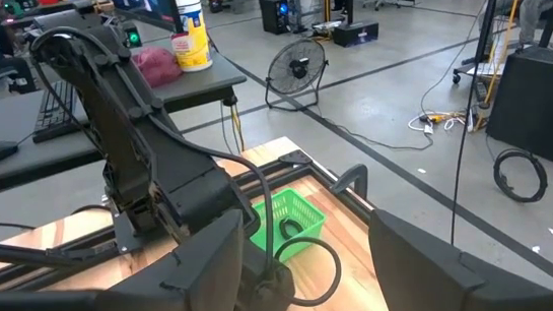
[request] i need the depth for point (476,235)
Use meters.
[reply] Close to 1.605 meters.
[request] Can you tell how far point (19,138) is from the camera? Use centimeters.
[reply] Close to 90.3 centimeters.
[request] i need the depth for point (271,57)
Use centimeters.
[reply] It's roughly 432.3 centimeters from the lens.
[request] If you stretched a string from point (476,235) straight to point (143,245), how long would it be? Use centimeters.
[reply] ~160.6 centimeters
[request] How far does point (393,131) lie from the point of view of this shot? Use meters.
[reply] I'd estimate 2.506 meters.
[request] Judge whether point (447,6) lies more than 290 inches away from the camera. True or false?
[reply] False
